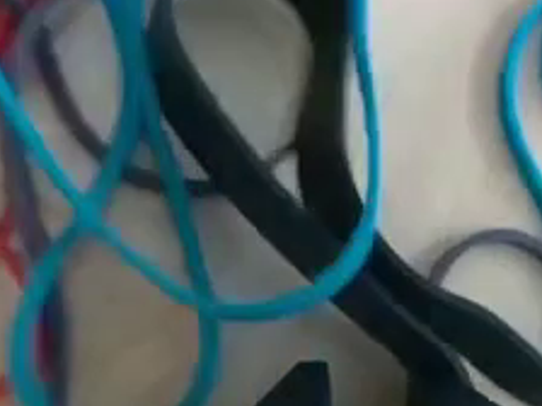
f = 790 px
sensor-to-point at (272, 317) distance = 110mm.
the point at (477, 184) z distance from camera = 127mm.
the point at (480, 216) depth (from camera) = 126mm.
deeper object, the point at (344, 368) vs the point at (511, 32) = The point at (511, 32).
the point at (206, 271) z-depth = 112mm.
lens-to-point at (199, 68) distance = 121mm.
